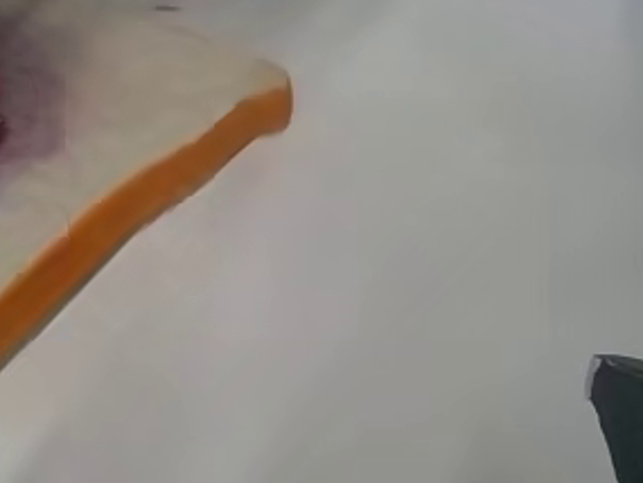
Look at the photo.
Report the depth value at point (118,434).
0.156 meters
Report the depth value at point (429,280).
0.187 meters
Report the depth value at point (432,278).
0.188 meters
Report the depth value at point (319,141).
0.214 meters
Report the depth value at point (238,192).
0.200 meters
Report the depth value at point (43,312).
0.169 meters
